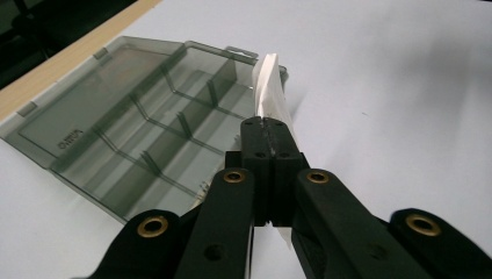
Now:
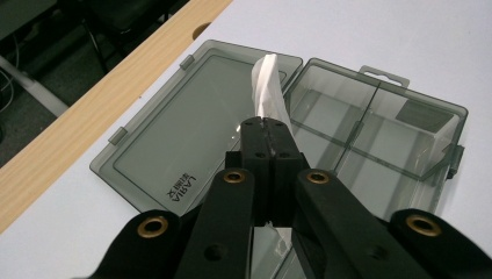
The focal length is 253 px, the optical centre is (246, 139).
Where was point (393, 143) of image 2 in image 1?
[251, 104]
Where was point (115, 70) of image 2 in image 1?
[42, 65]
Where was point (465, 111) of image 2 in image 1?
[285, 69]
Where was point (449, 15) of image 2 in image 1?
[313, 18]
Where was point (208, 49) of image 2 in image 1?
[121, 44]
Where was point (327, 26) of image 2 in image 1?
[222, 26]
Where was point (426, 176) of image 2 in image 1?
hidden
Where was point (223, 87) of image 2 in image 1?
[126, 71]
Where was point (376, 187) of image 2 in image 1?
[230, 134]
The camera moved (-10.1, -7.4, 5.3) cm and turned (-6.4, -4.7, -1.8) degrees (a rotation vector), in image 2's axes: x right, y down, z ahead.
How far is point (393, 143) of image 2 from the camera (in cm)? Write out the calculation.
In image 1: (251, 104)
Lens distortion: small
Without the rotation = (251, 104) rotated by (6.4, 4.7, 1.8) degrees = (274, 75)
Disparity in x = 274 - 393 = -119 px
Pixels from centre = 274 - 246 = 28 px
Depth = (focal length * move right - pixels from centre * move ahead) / disparity = (253 * (-10.1) - 28 * 5.3) / (-119) = (-2555.3 - 148.4) / (-119) = -2703.7 / (-119) = 22.7 cm
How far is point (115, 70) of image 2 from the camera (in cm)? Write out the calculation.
In image 1: (42, 65)
Lens distortion: small
Without the rotation = (42, 65) rotated by (6.4, 4.7, 1.8) degrees = (70, 33)
Disparity in x = 70 - 115 = -45 px
Pixels from centre = 70 - 246 = -176 px
Depth = (focal length * move right - pixels from centre * move ahead) / disparity = (253 * (-10.1) - (-176) * 5.3) / (-45) = (-2555.3 - (-932.8)) / (-45) = -1622.5 / (-45) = 36.1 cm
